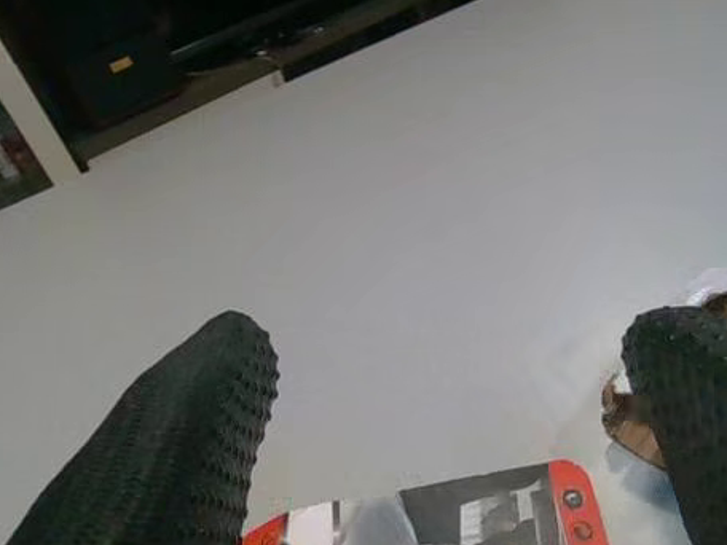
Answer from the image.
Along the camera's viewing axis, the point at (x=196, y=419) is 7.4 centimetres out.
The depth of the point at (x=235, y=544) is 8.5 centimetres.
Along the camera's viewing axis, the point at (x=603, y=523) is 14.3 centimetres out.
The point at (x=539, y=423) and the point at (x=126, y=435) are 13.2 centimetres apart.
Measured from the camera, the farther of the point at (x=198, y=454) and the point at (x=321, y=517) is the point at (x=321, y=517).
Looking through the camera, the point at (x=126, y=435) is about 6.9 centimetres away.
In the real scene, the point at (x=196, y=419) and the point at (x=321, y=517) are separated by 9.0 centimetres, point to point.
